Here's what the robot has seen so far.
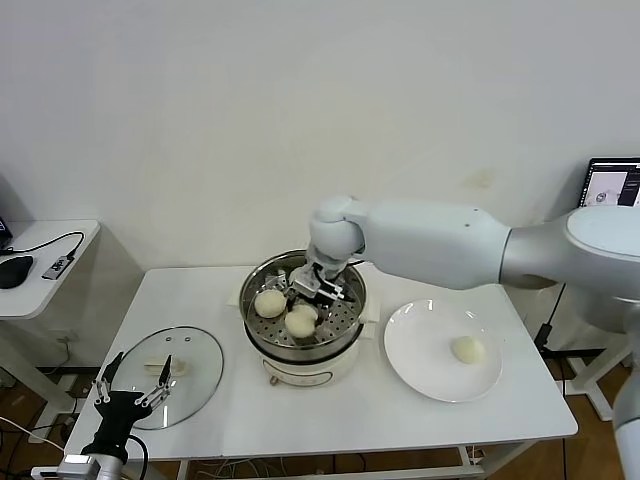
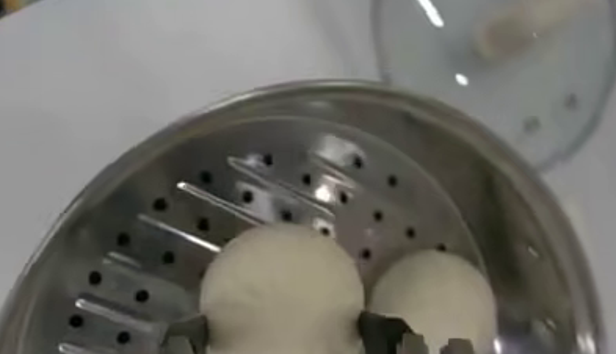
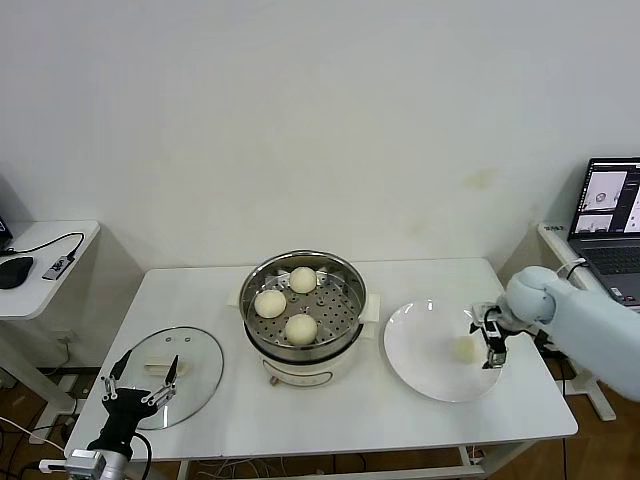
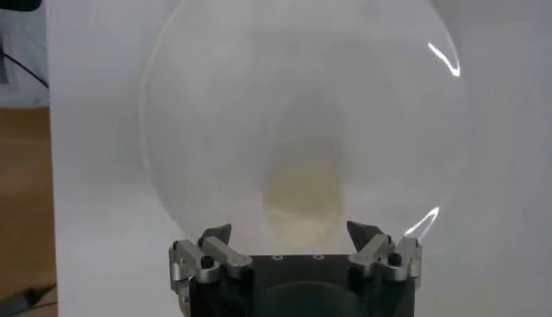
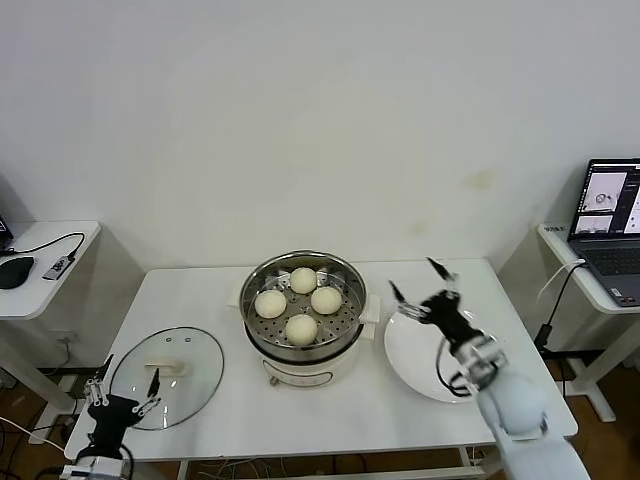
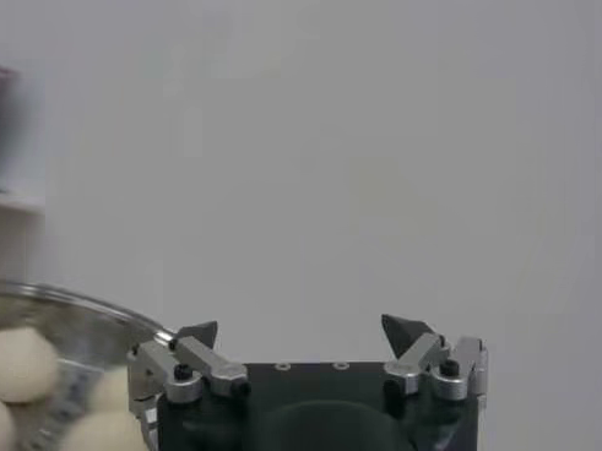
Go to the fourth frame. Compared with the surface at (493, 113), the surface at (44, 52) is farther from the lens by 37.5 cm.
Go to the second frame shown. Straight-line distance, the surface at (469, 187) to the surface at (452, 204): 1.8 cm.
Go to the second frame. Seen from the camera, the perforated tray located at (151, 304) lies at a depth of 25.6 cm.
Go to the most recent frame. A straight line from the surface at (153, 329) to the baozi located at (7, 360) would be 13.6 cm long.
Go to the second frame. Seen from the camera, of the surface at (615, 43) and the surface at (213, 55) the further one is the surface at (615, 43).
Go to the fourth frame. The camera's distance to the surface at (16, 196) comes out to 91.3 cm.
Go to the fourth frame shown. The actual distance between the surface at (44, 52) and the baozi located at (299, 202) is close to 78.7 cm.
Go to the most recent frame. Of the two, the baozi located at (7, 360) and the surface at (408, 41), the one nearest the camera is the baozi located at (7, 360).
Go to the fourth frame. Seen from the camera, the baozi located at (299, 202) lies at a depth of 28.3 cm.
